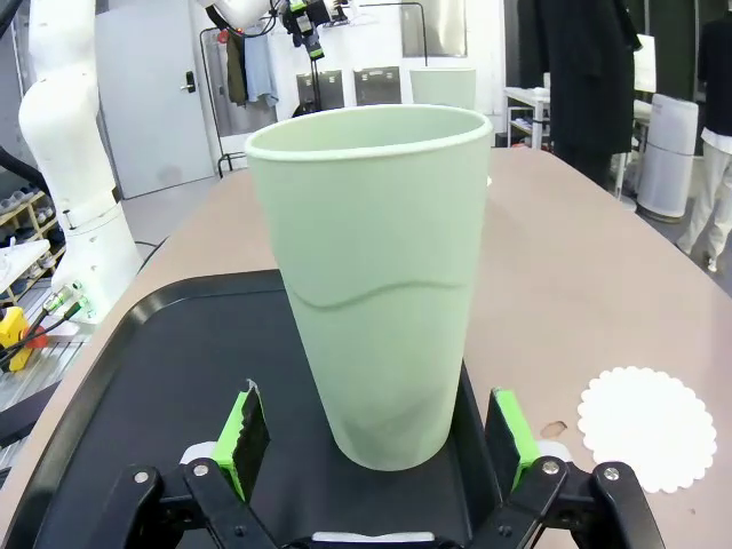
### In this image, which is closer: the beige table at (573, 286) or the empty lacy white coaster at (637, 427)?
The empty lacy white coaster

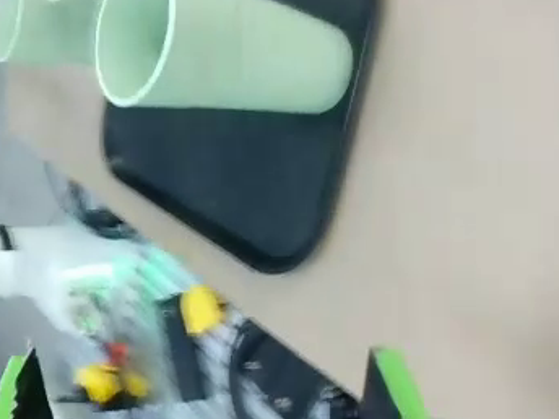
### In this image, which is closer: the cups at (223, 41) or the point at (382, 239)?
The cups at (223, 41)

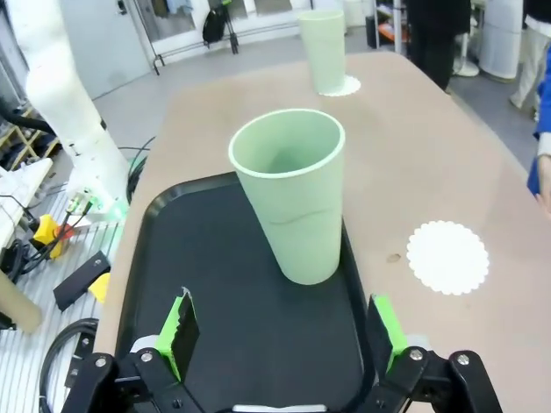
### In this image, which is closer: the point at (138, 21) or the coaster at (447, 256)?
The coaster at (447, 256)

